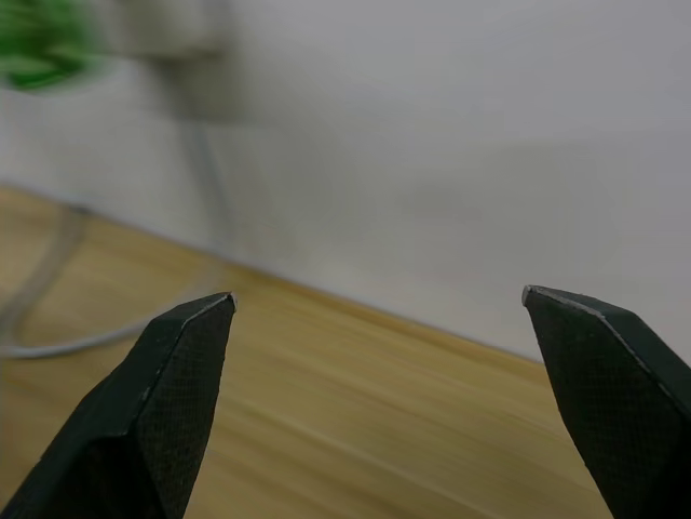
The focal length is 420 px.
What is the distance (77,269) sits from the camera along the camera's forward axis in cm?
33.2

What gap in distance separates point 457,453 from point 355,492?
52mm

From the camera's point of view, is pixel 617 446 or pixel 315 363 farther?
pixel 315 363

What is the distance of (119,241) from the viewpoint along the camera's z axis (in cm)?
35.0

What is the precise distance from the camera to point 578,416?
0.08 metres

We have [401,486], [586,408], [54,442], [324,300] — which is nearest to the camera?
[54,442]

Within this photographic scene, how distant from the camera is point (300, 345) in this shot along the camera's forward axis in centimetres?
25.9

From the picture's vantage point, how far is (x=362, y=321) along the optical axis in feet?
0.89

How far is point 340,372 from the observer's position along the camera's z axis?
0.799 ft

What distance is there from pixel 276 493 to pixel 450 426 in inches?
3.59

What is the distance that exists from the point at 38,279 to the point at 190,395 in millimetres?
332

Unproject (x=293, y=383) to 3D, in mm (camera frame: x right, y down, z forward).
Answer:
(-31, 72, 240)

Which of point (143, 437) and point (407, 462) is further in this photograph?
point (407, 462)

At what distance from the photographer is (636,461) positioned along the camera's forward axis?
0.07 m

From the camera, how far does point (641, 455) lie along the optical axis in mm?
64

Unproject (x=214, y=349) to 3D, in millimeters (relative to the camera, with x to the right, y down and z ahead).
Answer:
(-28, 20, 89)

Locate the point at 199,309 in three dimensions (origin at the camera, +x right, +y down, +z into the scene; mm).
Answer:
(-30, 10, 84)

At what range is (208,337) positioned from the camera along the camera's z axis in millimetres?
86

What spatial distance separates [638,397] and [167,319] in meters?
0.08

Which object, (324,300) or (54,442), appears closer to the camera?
(54,442)

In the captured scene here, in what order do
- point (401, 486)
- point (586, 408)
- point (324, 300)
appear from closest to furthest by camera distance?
1. point (586, 408)
2. point (401, 486)
3. point (324, 300)

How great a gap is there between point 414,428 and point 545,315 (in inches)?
5.57

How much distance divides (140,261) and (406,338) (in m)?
0.22
